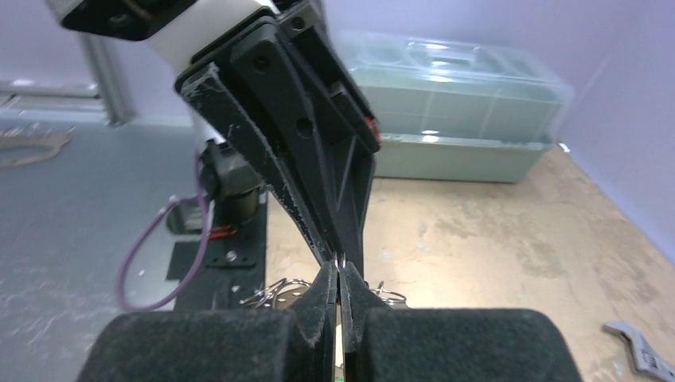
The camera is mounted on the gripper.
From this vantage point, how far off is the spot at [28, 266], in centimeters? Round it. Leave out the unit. 45
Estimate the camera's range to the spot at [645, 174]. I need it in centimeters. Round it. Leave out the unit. 68
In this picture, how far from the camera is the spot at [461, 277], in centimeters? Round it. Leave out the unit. 53
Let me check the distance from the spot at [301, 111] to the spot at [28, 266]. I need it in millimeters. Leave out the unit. 506
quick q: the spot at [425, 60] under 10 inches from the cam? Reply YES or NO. NO.
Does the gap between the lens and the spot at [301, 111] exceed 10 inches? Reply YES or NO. NO.
